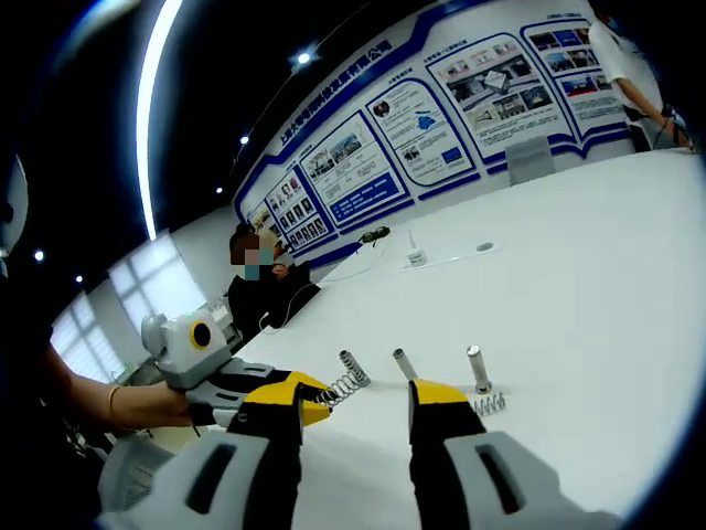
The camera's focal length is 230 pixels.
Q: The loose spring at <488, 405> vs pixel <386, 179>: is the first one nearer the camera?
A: Yes.
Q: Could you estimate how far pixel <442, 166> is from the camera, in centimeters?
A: 191.4 centimeters.
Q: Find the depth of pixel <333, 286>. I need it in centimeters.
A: 79.5 centimeters.
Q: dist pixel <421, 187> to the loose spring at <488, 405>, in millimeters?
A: 2295 millimeters.
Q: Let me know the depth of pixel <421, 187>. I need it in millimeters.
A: 2162 millimeters.
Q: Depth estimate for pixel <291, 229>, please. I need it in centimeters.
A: 368.0 centimeters.
